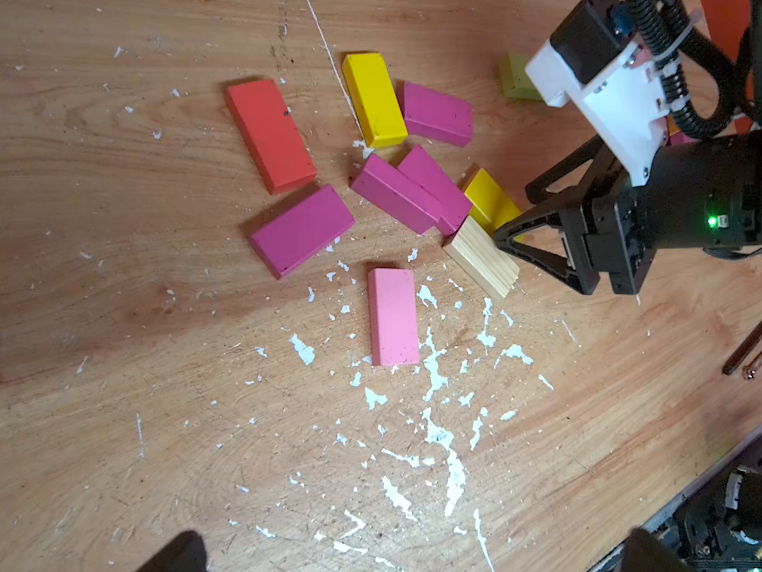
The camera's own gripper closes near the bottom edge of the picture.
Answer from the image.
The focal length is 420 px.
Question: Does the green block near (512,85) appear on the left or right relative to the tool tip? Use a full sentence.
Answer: To reach the green block near (512,85), the hand has to go right.

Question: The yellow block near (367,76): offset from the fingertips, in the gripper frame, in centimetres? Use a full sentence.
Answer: The hand-frame displacement from the fingertips to the yellow block near (367,76) is 3.1 cm to the left, 9.7 cm up and 26.3 cm forward.

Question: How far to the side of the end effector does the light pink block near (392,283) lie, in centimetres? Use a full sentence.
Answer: The left/right displacement of the light pink block near (392,283) relative to the tool tip is 1.3 cm to the left.

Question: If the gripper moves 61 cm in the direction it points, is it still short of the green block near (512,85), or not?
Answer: no

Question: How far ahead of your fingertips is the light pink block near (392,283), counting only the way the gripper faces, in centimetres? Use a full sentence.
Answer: Looking down the gripper's axis, the fingertips are behind the light pink block near (392,283) by 19.3 cm.

